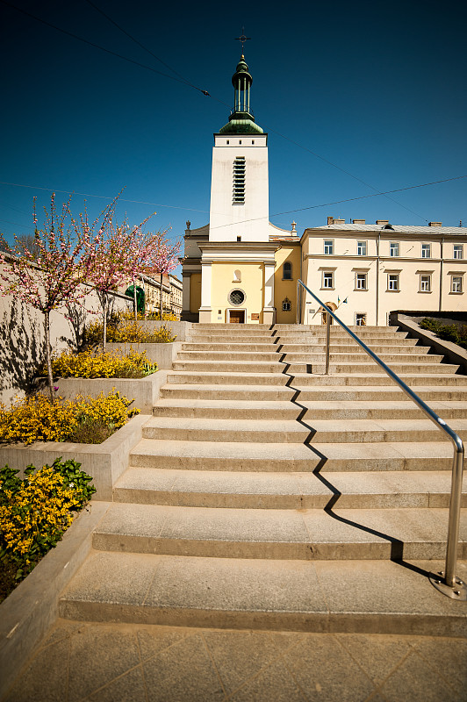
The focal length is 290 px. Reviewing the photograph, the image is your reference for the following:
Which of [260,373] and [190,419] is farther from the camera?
[260,373]

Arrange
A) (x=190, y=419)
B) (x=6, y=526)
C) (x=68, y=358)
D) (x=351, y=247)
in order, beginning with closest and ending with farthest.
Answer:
(x=6, y=526) → (x=190, y=419) → (x=68, y=358) → (x=351, y=247)

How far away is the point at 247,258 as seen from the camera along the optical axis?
20.9m

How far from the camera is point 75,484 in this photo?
119 inches

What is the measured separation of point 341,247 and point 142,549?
2881 cm

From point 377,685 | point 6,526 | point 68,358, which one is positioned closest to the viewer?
point 377,685

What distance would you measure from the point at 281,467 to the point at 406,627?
5.57 ft

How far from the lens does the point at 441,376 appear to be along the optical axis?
6070 mm

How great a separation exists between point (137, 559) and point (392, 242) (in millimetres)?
31601

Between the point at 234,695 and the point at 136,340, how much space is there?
6.07 meters

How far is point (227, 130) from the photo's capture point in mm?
26266

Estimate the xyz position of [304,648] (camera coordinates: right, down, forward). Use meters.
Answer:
(0.51, 2.14, 2.08)

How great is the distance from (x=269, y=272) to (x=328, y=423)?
59.0 ft

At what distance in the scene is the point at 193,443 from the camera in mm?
4023

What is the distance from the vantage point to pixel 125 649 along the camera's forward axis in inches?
81.4

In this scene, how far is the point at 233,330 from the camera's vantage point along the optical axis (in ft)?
29.0

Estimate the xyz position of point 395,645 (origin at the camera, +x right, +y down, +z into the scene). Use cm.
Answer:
(118, 214, 211)

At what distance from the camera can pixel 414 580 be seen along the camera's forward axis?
2.45m

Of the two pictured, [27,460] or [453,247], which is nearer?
[27,460]

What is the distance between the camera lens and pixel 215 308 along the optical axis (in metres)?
21.4

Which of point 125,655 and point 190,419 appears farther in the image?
point 190,419

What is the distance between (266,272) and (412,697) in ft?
68.2

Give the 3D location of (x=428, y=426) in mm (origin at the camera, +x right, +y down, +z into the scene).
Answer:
(2918, 1134, 4328)
